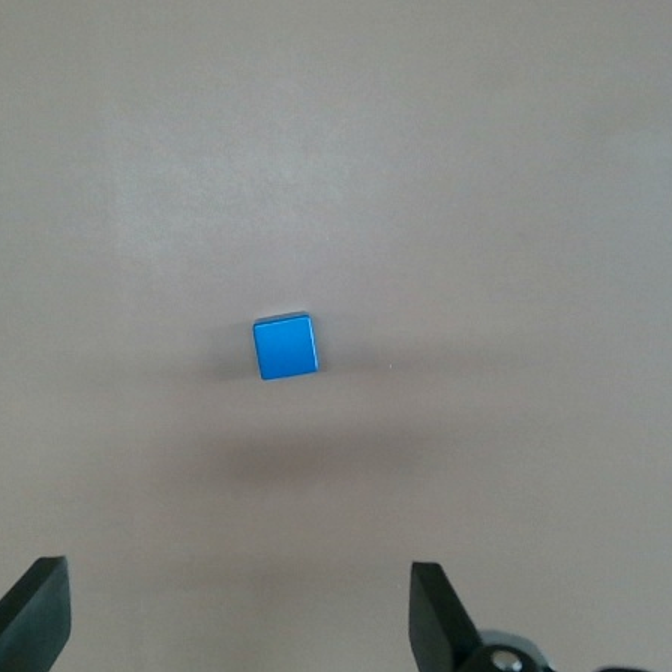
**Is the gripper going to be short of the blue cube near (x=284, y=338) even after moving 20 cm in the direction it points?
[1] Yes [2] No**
1

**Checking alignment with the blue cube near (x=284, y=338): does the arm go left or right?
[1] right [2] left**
1

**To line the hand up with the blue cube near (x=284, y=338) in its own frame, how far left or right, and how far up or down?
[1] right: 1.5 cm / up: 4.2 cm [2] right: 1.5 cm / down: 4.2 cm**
1

